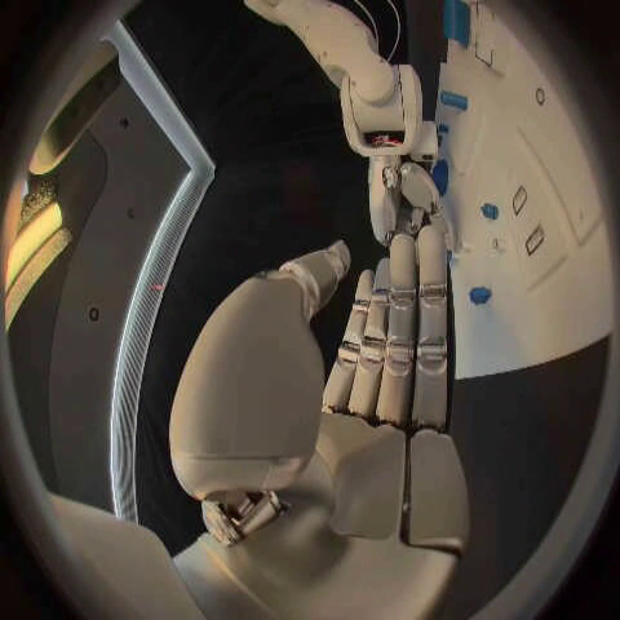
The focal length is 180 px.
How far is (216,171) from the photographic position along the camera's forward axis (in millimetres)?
1425

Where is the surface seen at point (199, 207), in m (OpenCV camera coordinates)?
(-1.033, -0.739, 1.300)

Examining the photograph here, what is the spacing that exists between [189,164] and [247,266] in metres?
1.36

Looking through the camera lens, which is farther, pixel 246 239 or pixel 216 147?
pixel 216 147

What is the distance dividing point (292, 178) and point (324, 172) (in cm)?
20.5

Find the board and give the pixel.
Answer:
[543,309]

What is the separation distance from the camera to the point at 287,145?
3.592 ft

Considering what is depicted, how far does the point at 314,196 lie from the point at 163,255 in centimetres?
120.4

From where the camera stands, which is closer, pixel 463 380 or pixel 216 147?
pixel 463 380

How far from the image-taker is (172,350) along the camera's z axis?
891 mm

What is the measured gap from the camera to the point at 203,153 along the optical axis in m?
1.32

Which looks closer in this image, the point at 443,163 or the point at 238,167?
the point at 443,163

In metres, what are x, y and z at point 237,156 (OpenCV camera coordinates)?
(-0.718, -1.150, 1.333)

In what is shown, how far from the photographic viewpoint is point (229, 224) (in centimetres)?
103.0

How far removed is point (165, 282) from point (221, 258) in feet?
1.94

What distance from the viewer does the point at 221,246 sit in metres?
0.99

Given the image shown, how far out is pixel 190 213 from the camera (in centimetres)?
125.8

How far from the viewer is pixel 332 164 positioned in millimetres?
874
